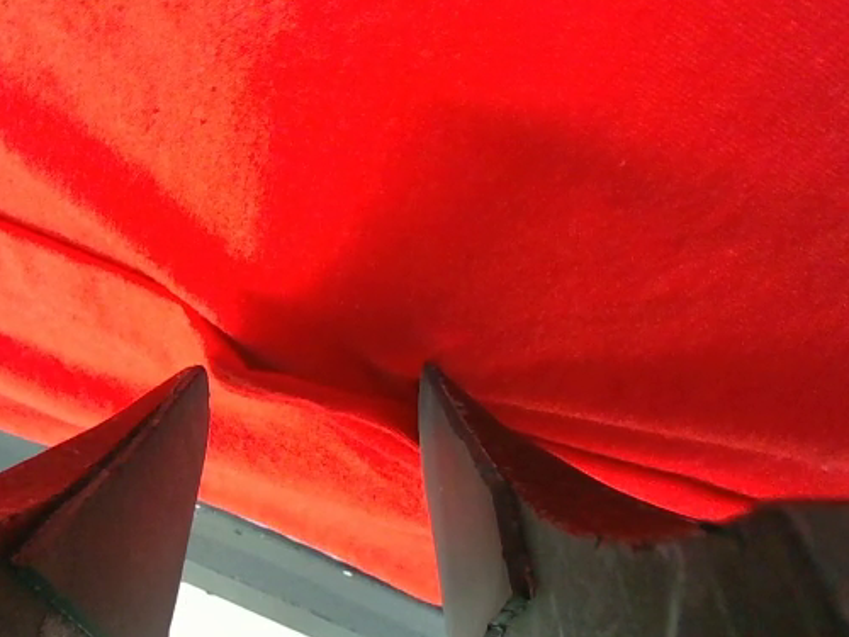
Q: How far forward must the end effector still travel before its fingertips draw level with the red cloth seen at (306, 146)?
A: 1.0 cm.
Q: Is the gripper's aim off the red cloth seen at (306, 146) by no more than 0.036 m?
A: No.
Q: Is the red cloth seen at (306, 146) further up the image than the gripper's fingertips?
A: Yes.
